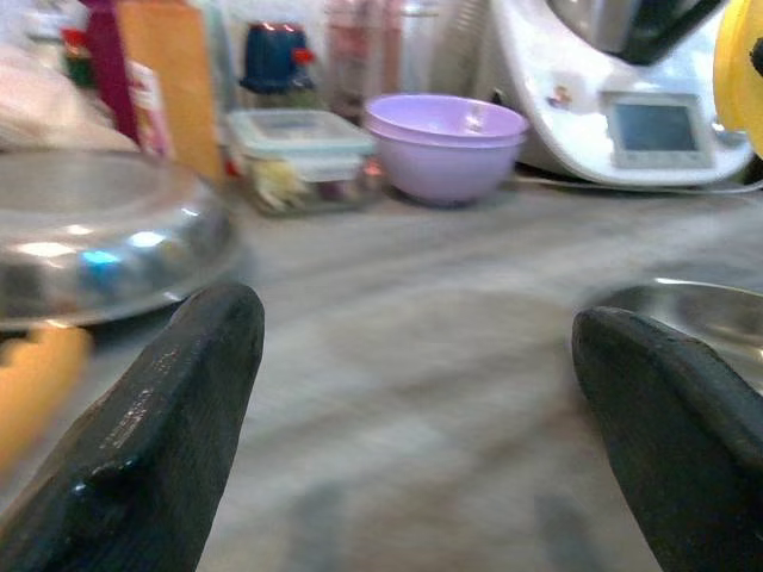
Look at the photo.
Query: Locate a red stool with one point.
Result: Not found
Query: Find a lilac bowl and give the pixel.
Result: (444, 142)
